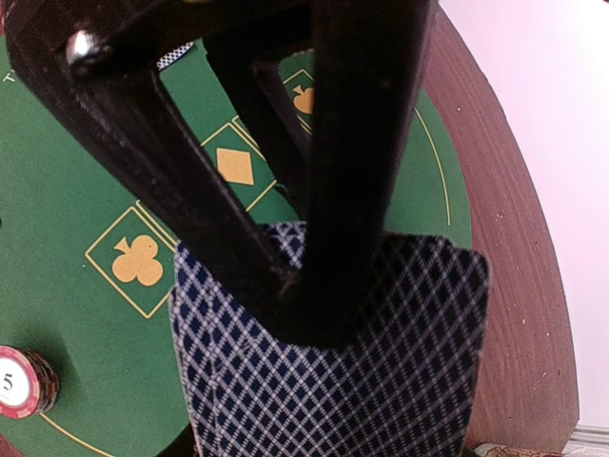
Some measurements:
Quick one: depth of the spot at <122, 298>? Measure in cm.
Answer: 16.6 cm
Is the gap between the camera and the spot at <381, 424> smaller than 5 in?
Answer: Yes
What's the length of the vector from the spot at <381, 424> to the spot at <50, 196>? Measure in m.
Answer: 0.211 m
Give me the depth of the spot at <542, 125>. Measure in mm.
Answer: 382 mm
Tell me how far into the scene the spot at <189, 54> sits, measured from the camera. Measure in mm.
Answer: 217 mm
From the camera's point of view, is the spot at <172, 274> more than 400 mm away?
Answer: No
